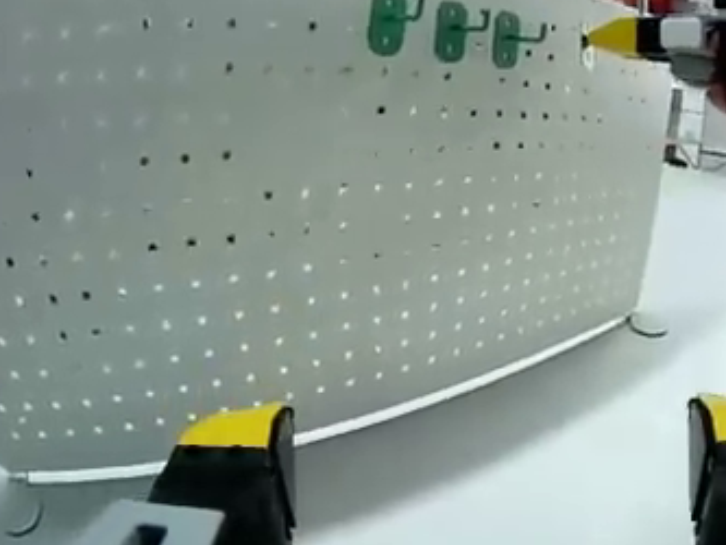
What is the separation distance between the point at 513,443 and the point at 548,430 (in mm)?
36

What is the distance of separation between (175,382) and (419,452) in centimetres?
19.5

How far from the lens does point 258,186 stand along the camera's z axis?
281 mm

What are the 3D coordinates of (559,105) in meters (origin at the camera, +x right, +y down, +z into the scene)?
(0.166, -0.143, 0.352)

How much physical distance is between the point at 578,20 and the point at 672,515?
16.55 inches

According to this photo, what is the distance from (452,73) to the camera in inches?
11.89

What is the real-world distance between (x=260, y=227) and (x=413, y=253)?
0.119 metres

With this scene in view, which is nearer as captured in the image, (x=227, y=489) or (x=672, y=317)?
(x=227, y=489)

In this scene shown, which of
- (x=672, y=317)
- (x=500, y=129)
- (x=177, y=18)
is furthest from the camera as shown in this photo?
(x=672, y=317)

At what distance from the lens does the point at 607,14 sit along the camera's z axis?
1.103 feet

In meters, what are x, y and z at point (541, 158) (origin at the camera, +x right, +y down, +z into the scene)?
(0.152, -0.097, 0.366)

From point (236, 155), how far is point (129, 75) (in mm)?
84

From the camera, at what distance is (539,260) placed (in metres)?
0.410

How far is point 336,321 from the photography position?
34.1 cm

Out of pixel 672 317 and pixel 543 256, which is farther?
pixel 672 317

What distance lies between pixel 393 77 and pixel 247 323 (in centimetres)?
19.3

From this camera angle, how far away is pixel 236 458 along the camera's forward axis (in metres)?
0.092

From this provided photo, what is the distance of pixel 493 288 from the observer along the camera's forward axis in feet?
1.301

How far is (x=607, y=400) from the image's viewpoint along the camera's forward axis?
391mm

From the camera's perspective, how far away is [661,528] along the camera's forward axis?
243 mm

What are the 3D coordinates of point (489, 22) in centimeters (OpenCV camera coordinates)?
(8.7, -18.4, 29.6)

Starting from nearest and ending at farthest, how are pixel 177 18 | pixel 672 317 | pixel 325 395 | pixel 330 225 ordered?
pixel 177 18 < pixel 330 225 < pixel 325 395 < pixel 672 317

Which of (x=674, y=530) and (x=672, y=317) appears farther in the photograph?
(x=672, y=317)
